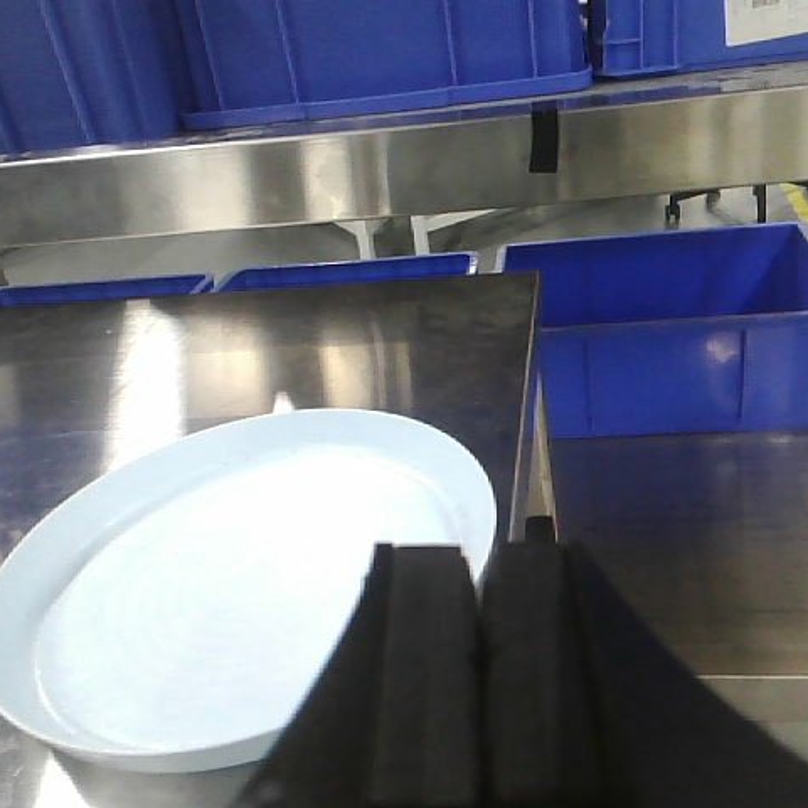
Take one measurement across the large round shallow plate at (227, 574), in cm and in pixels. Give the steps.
Physical span ≈ 17.3 cm
Opposite edges: (35, 734), (412, 421)
Apparent span = √((412 − 35)² + (734 − 421)²) = 490 px
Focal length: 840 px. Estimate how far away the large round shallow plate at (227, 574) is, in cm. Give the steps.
Distance from the camera = focal length × physical span / apparent span = 840 × 17.3 / 490 = 29.7 cm
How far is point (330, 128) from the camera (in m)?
0.596
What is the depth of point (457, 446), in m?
0.339
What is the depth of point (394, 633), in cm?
9.5
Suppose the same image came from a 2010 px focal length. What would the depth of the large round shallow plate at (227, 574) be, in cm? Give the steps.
Distance from the camera = focal length × physical span / apparent span = 2010 × 17.3 / 490 = 71.0 cm
